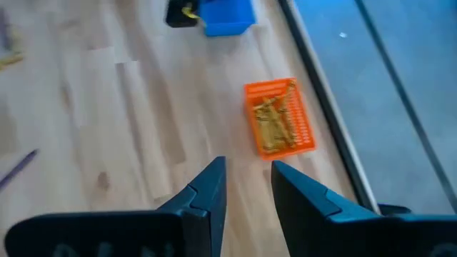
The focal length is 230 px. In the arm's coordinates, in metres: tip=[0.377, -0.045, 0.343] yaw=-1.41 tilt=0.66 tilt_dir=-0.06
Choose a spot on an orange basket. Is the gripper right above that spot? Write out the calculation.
Orange basket: at (268, 89)
Spot straight below the gripper: (207, 188)
Offset right in the picture ≈ 0.117 m
Offset up in the picture ≈ 0.198 m
Picture right, in the arm's axes = (cos(yaw), sin(yaw)) = (cos(-1.41), sin(-1.41)) = (0.160, -0.987)
Picture up, in the arm's axes = (-sin(yaw), cos(yaw)) = (0.987, 0.160)
Move = offset right × picture right + offset up × picture up = 0.117 × (0.160, -0.987) + 0.198 × (0.987, 0.160) = (0.214, -0.084) m
Goal = tip + move = (0.377, -0.045) + (0.214, -0.084) = (0.591, -0.129) m
Distance to move = √(0.214² + (-0.084)²) = 0.230 m
Lined up (within 0.02 m)? 0.230 ≥ 0.02, so no
